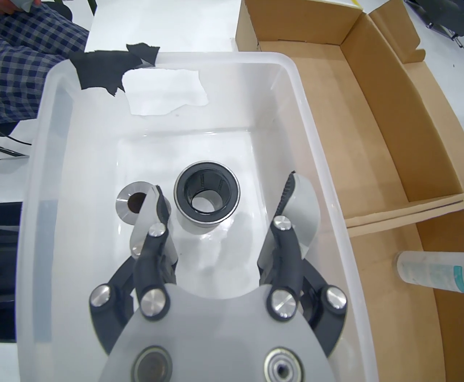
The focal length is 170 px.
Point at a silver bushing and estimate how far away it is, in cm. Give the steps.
Position in the image: (125, 207)
Edge pixels: (121, 219), (139, 181)
Span in pixels = √((139 - 121)² + (219 - 181)²) = 42 px
True span ≈ 3.5 cm
Distance = focal length · true span / span in pixels = 170 · 3.5 / 42 = 14.2 cm
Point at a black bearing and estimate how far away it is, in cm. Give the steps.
Position in the image: (185, 192)
Edge pixels: (178, 176), (235, 209)
Span in pixels = √((235 - 178)² + (209 - 176)²) = 66 px
True span ≈ 5.2 cm
Distance = focal length · true span / span in pixels = 170 · 5.2 / 66 = 13.4 cm
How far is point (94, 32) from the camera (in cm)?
26.1
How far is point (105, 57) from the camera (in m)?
0.124
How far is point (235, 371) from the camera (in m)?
0.044
